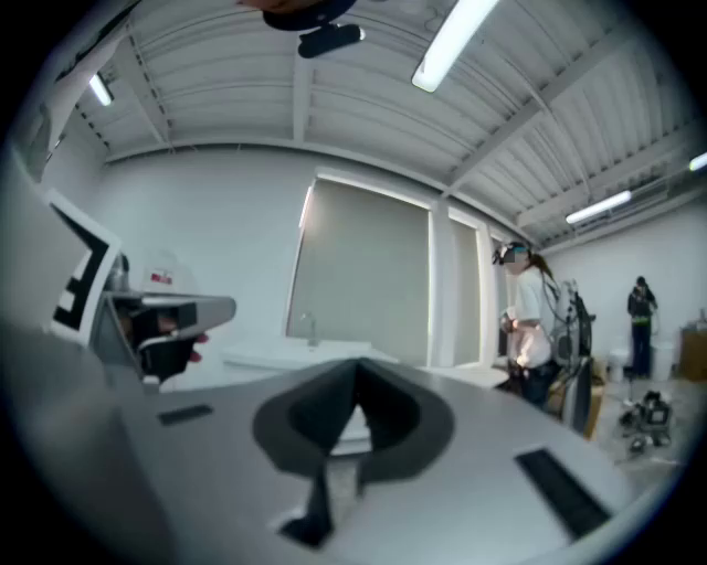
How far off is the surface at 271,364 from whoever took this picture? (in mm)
730 mm
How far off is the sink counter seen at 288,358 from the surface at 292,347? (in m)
0.265 m
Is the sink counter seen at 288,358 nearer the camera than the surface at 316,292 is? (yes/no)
Yes
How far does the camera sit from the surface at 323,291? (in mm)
1540 mm
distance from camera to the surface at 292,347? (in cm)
106.2 cm
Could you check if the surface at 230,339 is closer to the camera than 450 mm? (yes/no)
No
